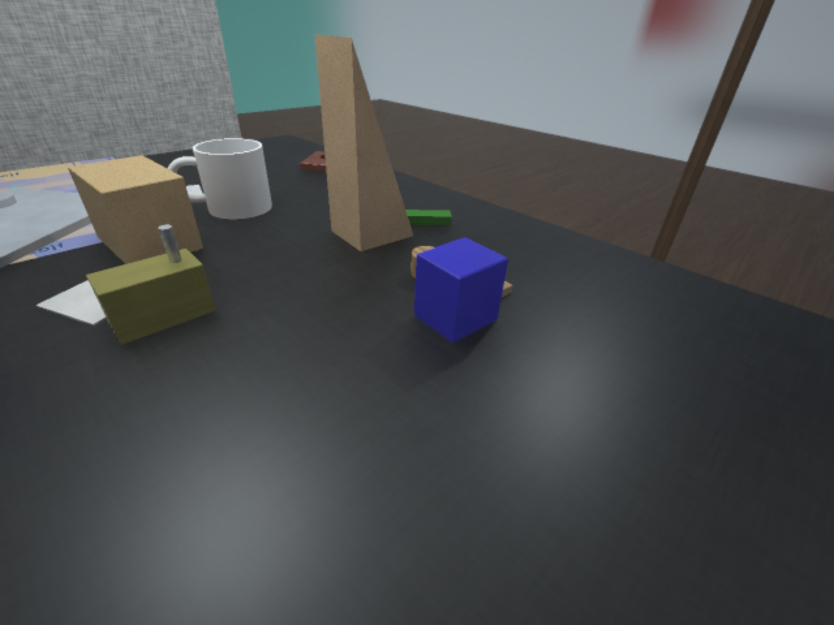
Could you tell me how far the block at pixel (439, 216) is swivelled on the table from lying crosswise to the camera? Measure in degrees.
3
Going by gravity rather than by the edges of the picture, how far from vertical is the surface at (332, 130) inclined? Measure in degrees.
0
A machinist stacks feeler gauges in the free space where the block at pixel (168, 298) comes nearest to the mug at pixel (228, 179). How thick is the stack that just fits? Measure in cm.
17.7
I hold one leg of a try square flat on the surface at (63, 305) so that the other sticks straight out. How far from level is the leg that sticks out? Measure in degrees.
89
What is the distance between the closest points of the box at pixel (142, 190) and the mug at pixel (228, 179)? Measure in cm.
1.9
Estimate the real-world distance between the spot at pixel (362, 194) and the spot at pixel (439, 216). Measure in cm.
13.0
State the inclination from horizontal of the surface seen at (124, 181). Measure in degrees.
1
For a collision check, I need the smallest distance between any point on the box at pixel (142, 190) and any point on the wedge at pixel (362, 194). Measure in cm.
14.4
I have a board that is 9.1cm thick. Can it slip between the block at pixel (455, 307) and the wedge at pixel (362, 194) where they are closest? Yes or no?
yes
